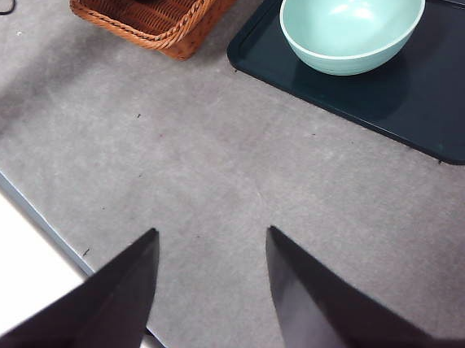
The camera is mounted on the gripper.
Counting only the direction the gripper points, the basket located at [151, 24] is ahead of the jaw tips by 40cm.
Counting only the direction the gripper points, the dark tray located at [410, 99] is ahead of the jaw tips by 22cm.
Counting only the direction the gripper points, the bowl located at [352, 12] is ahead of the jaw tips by 30cm.
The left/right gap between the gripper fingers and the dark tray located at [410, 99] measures 18cm to the right.
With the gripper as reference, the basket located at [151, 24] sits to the left.
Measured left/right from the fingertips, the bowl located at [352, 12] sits 14cm to the right.
